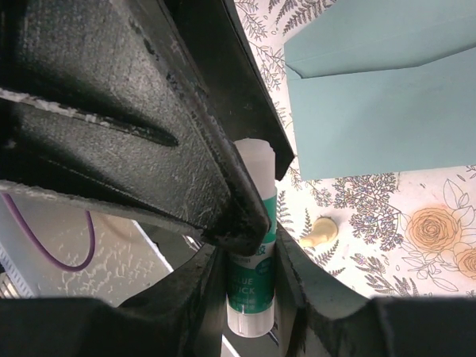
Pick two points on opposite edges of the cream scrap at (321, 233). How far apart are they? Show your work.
Physical span ≈ 3.6 cm
Edges: (308, 247), (333, 221)
Span in the image = √((333 − 308)² + (247 − 221)²) = 36 px
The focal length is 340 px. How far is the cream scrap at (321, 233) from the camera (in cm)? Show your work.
Depth = focal length × physical span / span in the image = 340 × 3.6 / 36 = 34.0 cm
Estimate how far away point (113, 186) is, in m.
0.09
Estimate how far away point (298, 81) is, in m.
0.32
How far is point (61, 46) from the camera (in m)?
0.08
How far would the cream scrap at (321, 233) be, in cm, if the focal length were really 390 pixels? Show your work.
Depth = focal length × physical span / span in the image = 390 × 3.6 / 36 = 39.0 cm
